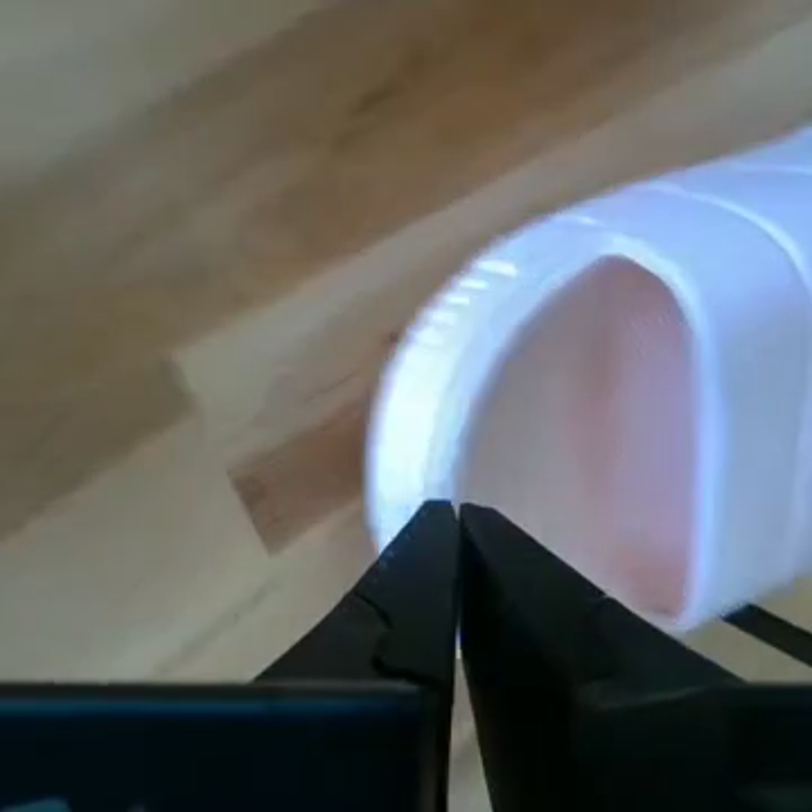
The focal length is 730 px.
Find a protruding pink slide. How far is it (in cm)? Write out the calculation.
Pixel: (646, 368)
Edges: (650, 181), (792, 579)
Span in pixels = sqrt((792 - 650)**2 + (579 - 181)**2) = 423 px
True span ~ 9.1 cm
Depth = focal length * true span / span in pixels = 730 * 9.1 / 423 = 15.7 cm
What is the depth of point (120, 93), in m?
0.098
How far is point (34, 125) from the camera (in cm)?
9.3
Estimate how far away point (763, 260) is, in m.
0.129
